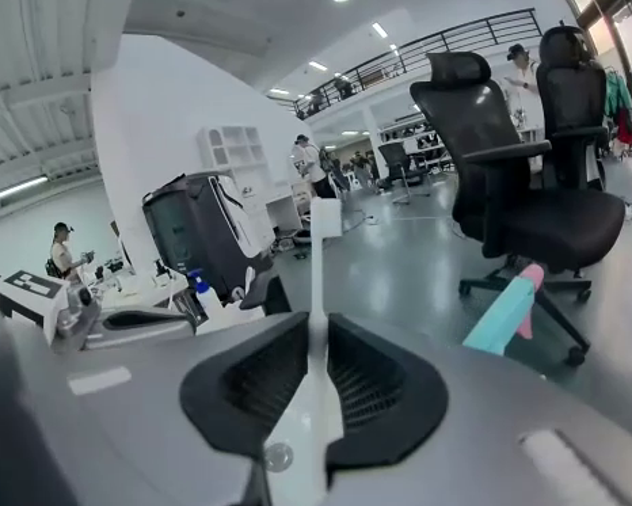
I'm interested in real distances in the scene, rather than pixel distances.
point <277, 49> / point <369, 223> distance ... 656 cm.
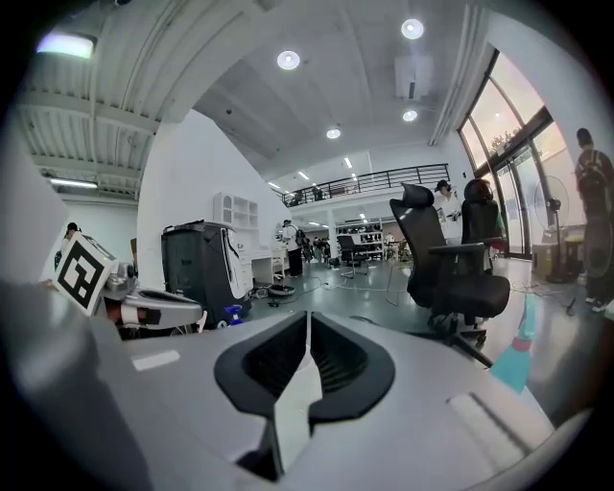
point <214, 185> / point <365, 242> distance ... 547 cm.
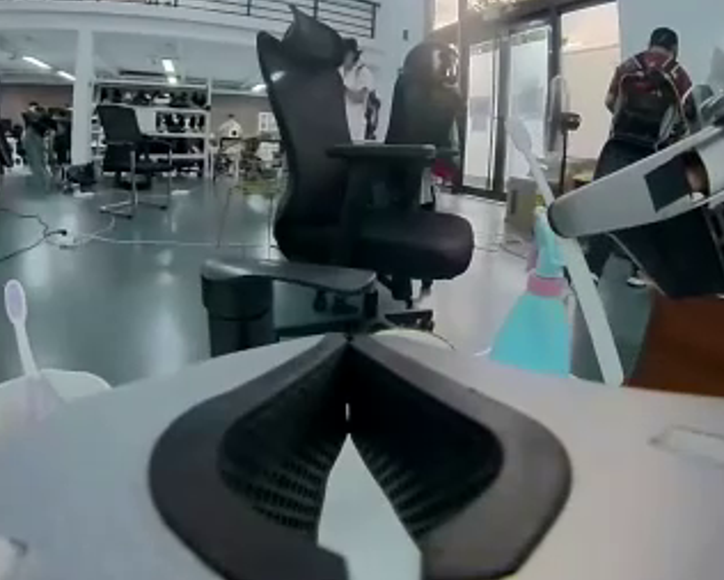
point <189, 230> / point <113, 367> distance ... 168 cm.
